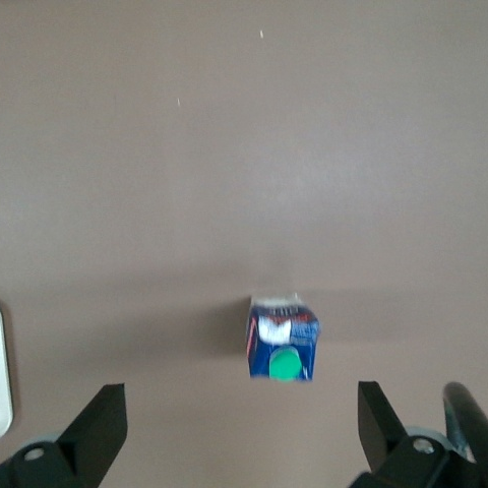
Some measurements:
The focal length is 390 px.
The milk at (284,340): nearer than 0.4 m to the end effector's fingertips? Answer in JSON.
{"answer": true}
